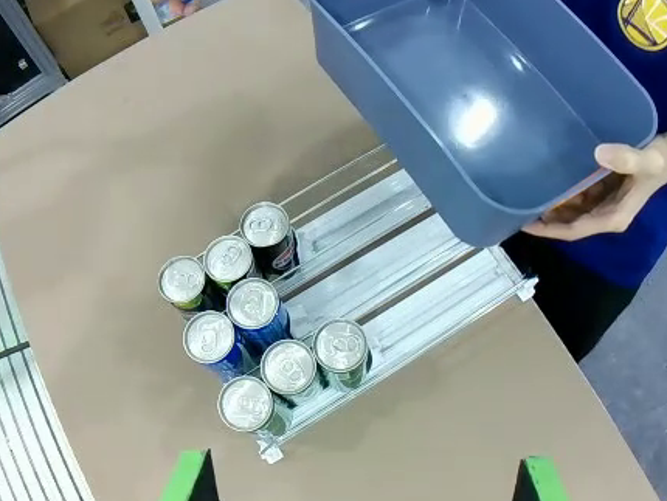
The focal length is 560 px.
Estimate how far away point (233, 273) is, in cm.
55.8
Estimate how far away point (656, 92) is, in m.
0.48
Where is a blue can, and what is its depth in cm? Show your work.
Location: (256, 309)
Endpoints: (237, 326), (280, 299)
Span in pixels = sqrt((280 - 237)^2 + (326 - 299)^2) = 51 px
Actual span: about 4.9 cm
Depth = focal length * actual span / span in pixels = 560 * 4.9 / 51 = 53.8 cm
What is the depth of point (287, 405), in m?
0.59
